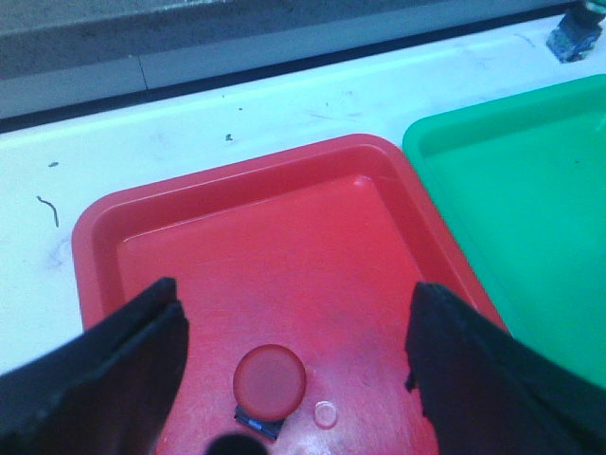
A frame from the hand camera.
| the spot at pixel x=575, y=154 camera range | 42.9 cm. |
| lens-to-spot at pixel x=199, y=44 distance | 39.3 cm. |
| camera-to-spot at pixel x=332, y=154 distance | 38.2 cm. |
| depth of the spot at pixel x=406, y=70 | 47.8 cm. |
| depth diff the spot at pixel x=361, y=133 - the spot at pixel x=48, y=221 | 6.8 cm. |
| lens-to-spot at pixel x=98, y=49 distance | 36.4 cm. |
